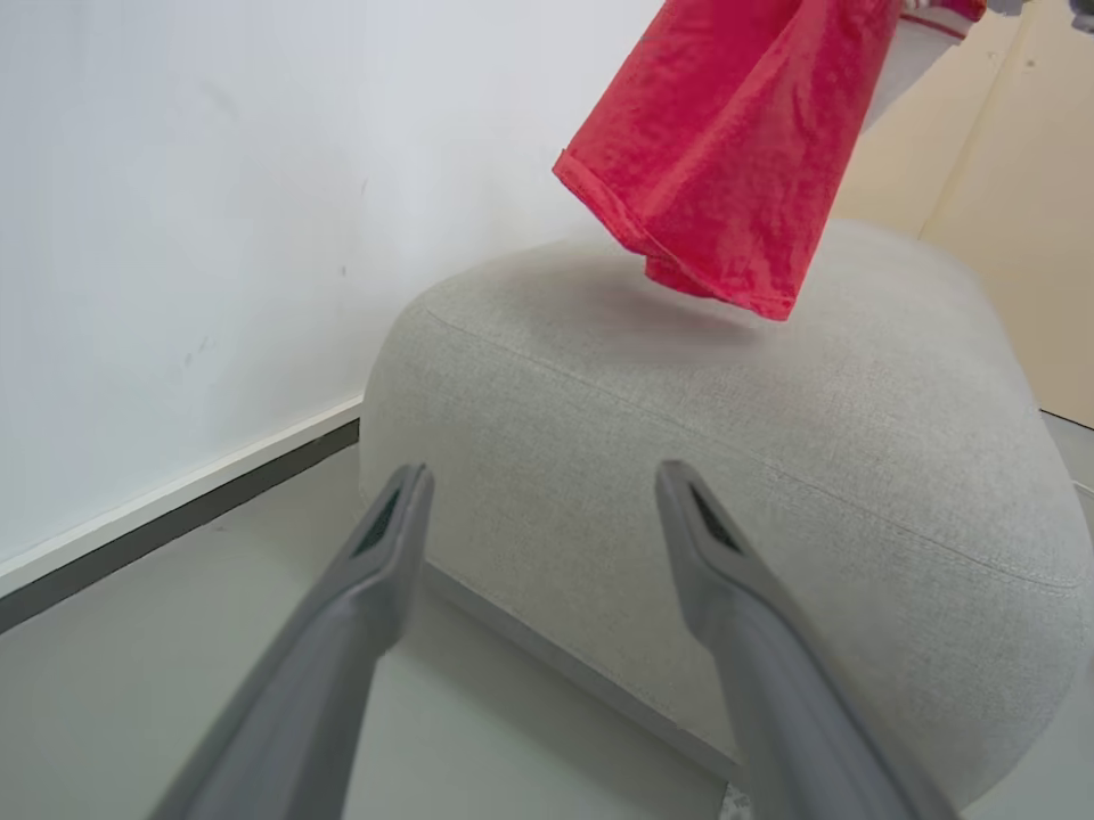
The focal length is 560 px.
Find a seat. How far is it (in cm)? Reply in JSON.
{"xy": [713, 456], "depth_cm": 36.2}
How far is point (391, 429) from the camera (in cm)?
48.2
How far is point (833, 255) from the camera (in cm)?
65.6
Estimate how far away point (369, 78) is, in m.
0.579
